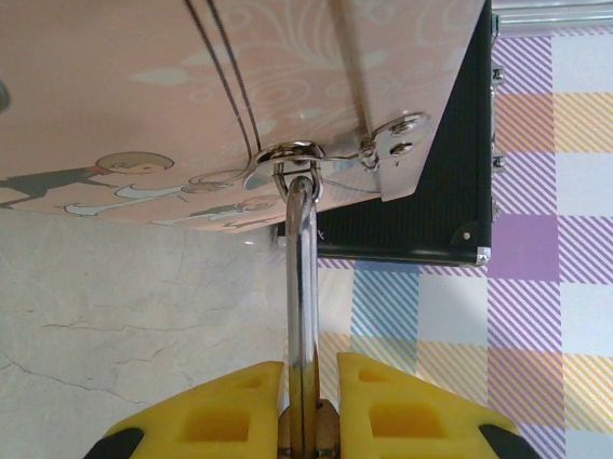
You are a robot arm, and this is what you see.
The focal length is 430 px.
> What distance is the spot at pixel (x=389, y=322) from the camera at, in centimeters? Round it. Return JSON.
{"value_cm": 57}
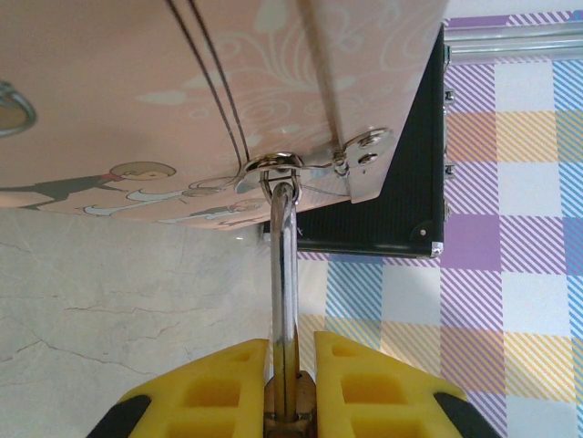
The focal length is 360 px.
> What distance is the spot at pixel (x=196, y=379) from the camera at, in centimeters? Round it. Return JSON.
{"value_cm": 7}
